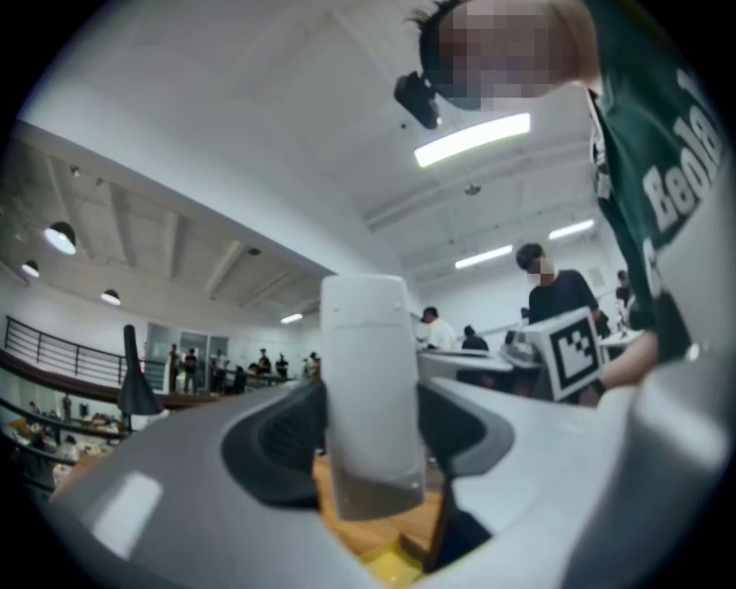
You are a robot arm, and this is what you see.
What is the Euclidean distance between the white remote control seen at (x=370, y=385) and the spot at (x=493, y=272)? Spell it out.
five hundred five centimetres

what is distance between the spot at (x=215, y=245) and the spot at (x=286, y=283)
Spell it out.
one hundred eighty-six centimetres

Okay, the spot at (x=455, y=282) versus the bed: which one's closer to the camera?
can't see any bed

